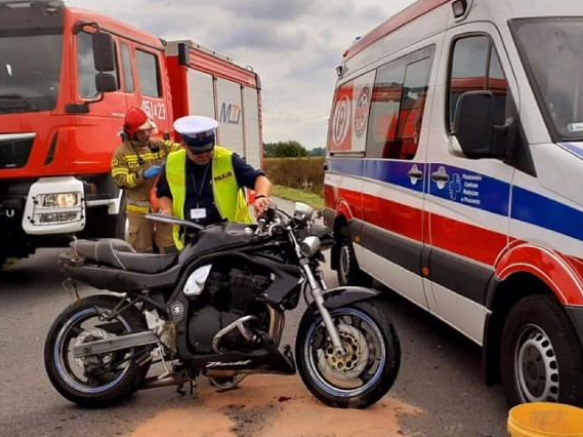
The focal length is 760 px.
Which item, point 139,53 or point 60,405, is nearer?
point 60,405

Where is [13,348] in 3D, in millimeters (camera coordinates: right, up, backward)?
(-2332, -1089, -6458)

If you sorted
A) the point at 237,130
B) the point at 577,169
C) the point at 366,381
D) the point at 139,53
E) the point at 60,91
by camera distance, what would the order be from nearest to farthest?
1. the point at 577,169
2. the point at 366,381
3. the point at 60,91
4. the point at 139,53
5. the point at 237,130

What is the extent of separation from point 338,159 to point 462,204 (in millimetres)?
3311

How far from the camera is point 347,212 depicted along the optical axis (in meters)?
7.48

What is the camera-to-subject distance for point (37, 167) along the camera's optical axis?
26.3 feet

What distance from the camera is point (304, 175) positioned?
1184 inches

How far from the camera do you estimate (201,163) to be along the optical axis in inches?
210

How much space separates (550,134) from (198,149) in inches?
92.4

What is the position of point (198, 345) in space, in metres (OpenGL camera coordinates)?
(-0.56, -0.77, -4.62)

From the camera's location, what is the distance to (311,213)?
4666 millimetres

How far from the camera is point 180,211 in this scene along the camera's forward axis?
17.7 ft

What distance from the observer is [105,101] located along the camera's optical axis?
8.55 meters

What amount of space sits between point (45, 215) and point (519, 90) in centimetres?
544

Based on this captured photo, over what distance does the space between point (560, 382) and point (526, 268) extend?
605 mm

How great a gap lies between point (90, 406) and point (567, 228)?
3074 millimetres

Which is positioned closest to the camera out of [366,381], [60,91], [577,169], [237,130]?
[577,169]

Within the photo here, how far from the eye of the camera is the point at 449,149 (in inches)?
192

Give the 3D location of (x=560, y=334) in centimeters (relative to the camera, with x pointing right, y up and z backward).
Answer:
(129, -56, -361)

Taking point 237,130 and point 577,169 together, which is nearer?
point 577,169

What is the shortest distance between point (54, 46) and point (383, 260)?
4.32 m

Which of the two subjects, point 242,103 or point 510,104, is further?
point 242,103

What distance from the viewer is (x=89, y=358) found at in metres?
4.80
